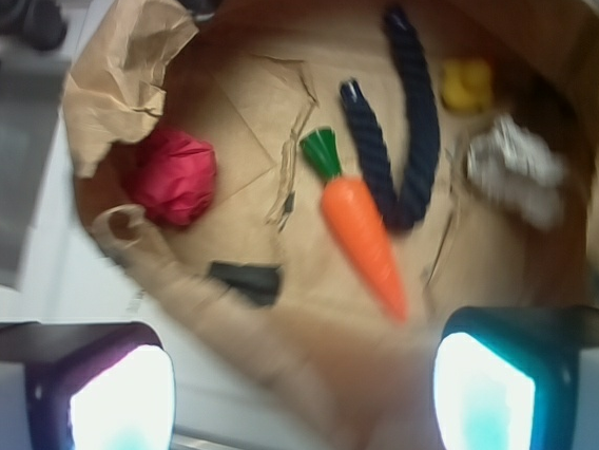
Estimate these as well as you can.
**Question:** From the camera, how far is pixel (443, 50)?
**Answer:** 22 cm

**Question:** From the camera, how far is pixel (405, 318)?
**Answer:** 22 cm

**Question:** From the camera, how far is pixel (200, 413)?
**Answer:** 22 cm

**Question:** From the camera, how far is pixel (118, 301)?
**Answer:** 22 cm

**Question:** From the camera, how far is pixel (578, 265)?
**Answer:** 20 cm

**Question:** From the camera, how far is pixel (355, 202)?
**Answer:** 21 cm

